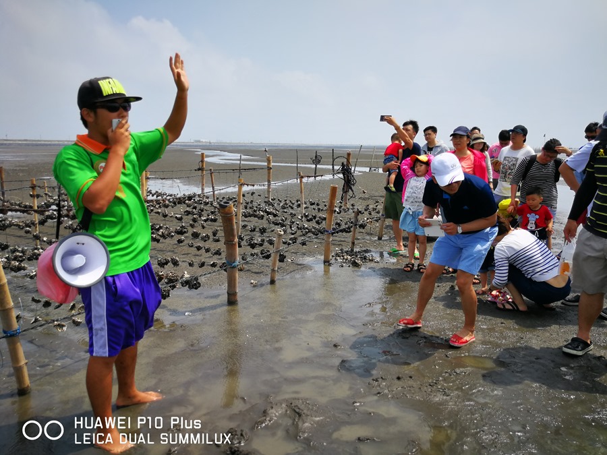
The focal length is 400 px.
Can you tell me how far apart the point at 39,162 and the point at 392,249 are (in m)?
32.1

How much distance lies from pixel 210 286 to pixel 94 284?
12.3ft

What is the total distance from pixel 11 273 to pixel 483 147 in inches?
346

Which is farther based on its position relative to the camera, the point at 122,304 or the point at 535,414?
the point at 535,414

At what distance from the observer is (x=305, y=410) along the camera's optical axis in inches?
122

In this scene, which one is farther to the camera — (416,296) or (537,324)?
(416,296)

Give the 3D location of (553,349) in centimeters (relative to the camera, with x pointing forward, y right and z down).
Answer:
(421, 260, 127)

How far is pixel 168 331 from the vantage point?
450 cm

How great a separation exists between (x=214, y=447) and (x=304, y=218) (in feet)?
29.5

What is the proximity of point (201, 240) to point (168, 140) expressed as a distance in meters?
6.19

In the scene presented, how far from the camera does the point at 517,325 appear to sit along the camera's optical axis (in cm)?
480

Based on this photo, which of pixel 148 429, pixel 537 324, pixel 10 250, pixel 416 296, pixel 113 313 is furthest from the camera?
pixel 10 250

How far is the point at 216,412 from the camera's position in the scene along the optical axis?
311 centimetres

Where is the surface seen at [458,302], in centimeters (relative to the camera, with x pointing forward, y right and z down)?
(554, 212, 103)

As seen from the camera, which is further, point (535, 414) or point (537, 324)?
point (537, 324)

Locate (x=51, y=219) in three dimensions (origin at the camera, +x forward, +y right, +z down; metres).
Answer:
(10.83, -6.75, -0.22)

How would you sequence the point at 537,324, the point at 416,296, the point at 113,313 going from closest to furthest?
1. the point at 113,313
2. the point at 537,324
3. the point at 416,296

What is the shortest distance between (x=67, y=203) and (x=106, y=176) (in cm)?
1215

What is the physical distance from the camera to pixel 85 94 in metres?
2.37

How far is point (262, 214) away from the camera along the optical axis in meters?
11.2

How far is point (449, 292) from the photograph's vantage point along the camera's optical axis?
19.4ft

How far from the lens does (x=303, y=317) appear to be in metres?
4.96

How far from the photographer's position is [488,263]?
19.0 ft
